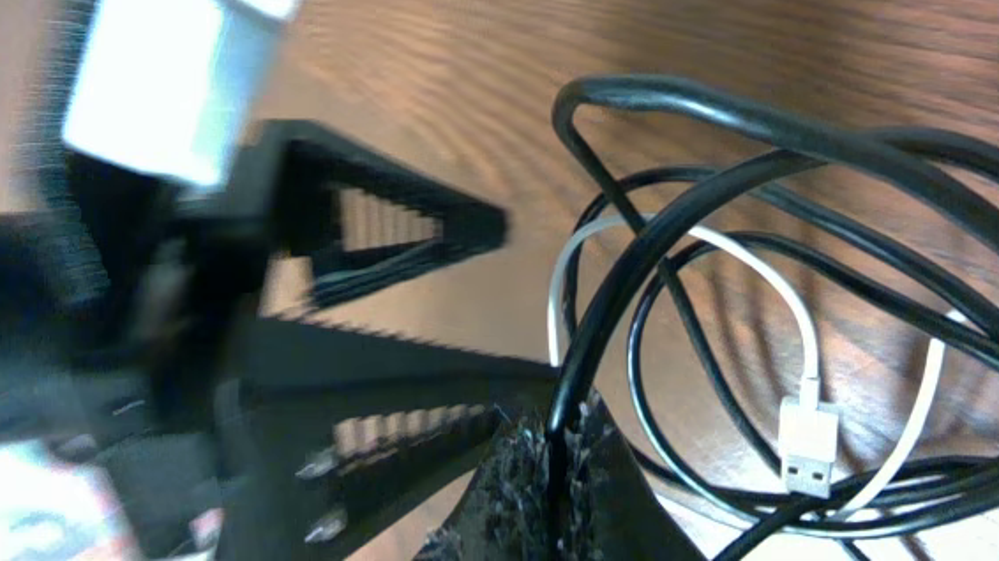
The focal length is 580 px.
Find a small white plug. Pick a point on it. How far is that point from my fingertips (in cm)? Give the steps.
Where the fingertips would meet: pixel (538, 451), depth ≈ 9.5 cm
Small white plug: pixel (811, 420), depth ≈ 18.4 cm
Ahead = object depth - fingertip depth = 18.4 - 9.5 = 8.9 cm
Right of the fingertips ≈ 8.8 cm
Down from the fingertips ≈ 2.3 cm
Total distance = √(ahead² + right² + down²) = √(8.9² + 8.8² + 2.3²) = 12.7 cm
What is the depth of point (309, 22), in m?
0.585
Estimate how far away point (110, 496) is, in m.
0.113
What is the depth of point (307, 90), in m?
0.569
